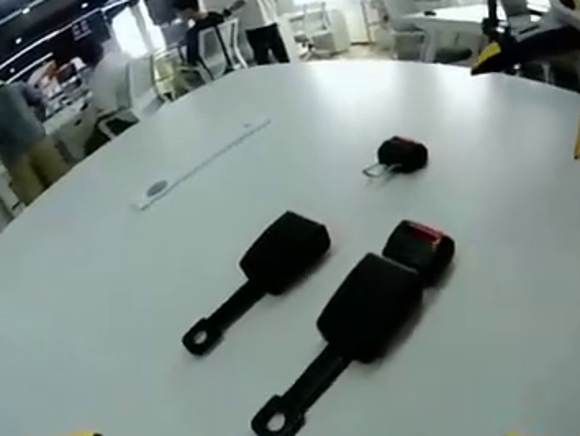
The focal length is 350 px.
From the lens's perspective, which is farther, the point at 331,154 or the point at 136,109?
the point at 136,109

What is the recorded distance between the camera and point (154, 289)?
13.76 inches

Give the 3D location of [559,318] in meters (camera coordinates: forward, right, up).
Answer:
(0.202, 0.210, -0.068)

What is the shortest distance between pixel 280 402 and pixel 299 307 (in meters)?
0.086

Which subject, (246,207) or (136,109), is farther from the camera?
(136,109)

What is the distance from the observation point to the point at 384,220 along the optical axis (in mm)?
338

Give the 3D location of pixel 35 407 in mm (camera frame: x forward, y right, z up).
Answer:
(259, -282, -189)

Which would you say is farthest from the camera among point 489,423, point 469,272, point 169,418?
point 469,272

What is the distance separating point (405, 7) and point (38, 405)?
3289 millimetres

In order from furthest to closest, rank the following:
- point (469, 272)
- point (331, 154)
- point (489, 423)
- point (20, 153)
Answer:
point (20, 153) → point (331, 154) → point (469, 272) → point (489, 423)

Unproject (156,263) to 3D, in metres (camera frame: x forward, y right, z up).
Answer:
(0.385, -0.157, -0.049)

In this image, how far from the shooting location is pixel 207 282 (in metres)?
0.335

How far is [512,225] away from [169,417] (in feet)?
1.155

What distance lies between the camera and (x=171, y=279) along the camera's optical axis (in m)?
0.354

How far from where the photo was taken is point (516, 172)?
1.146 feet

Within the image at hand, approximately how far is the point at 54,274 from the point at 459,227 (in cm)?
55.0

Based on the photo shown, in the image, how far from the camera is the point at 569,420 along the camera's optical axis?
0.468 feet

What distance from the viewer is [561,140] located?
0.386 metres

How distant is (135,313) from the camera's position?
32.7 centimetres

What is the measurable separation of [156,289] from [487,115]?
531mm

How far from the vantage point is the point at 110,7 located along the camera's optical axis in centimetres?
396.9

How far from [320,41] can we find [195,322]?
4518mm

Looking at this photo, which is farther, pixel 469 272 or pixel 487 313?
pixel 469 272
